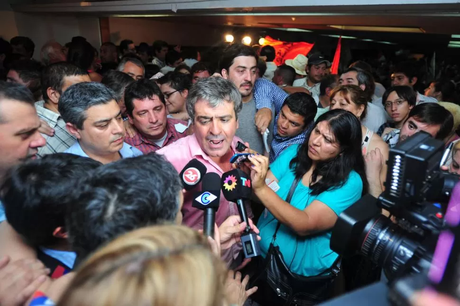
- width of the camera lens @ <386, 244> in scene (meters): 0.09
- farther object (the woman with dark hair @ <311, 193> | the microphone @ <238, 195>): woman with dark hair
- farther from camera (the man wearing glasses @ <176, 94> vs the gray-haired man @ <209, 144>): man wearing glasses
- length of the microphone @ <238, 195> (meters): 0.23
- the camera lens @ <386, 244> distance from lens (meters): 0.75
